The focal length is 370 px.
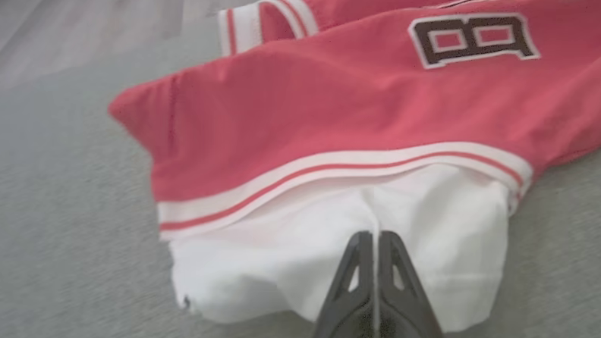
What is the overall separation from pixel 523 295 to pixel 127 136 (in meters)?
0.228

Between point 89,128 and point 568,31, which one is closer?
point 568,31

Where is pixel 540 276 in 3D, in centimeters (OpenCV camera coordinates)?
(8.7, 3.9, 11.9)

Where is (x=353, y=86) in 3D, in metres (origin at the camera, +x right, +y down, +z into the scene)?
(0.024, -0.037, 0.167)

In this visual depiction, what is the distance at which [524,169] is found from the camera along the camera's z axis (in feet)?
0.431

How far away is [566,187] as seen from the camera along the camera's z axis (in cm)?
13.9

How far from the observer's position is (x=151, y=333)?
145 mm

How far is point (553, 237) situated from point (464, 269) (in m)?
0.052

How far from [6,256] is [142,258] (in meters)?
0.076

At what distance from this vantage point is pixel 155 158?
16.9 cm

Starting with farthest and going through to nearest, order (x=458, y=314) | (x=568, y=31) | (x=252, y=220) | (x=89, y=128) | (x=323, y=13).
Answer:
(x=89, y=128)
(x=323, y=13)
(x=568, y=31)
(x=252, y=220)
(x=458, y=314)

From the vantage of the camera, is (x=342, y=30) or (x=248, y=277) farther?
(x=342, y=30)

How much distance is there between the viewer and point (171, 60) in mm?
313

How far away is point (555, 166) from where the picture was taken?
14.7 centimetres

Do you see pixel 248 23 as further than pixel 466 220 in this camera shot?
Yes

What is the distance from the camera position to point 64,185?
0.736 ft

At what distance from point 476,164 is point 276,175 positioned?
8.0 centimetres

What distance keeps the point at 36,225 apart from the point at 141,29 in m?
1.485

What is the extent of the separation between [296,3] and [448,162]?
0.467 ft

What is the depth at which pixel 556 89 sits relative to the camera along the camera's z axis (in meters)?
0.158

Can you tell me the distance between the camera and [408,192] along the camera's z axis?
0.123 m

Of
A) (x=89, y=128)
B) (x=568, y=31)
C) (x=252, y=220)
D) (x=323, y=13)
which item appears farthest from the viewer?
(x=89, y=128)

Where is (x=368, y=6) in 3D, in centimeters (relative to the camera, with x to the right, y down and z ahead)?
(4.1, -9.7, 22.8)
